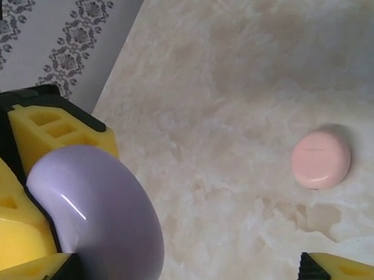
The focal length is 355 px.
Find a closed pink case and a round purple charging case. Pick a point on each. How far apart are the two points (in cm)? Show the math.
Closed pink case: at (321, 159), depth: about 27.9 cm
Round purple charging case: at (101, 224), depth: about 8.6 cm
Offset across the image: about 12.6 cm
Depth offset = 27.9 - 8.6 = 19.3 cm
Straight-line distance = sqrt(offset across the image^2 + depth offset^2) = sqrt(12.6^2 + 19.3^2) = 23.0 cm
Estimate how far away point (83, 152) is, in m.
0.097
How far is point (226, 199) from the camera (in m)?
0.361
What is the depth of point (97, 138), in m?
0.131
